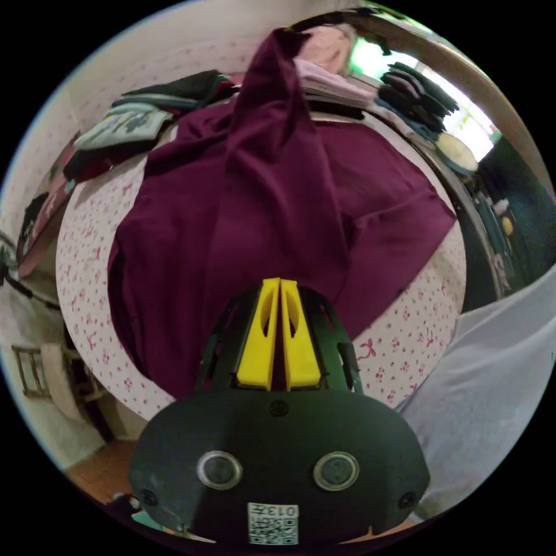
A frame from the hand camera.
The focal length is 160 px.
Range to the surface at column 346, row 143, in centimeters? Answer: Around 32.6 centimeters.
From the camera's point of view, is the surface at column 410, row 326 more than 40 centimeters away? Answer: No.
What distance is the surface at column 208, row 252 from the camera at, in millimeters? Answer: Around 189 millimeters.
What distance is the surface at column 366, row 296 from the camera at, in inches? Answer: Around 7.8 inches.
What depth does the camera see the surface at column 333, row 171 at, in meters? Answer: Around 0.275 meters.
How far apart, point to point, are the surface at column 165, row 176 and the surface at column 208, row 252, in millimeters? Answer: Around 212 millimeters.
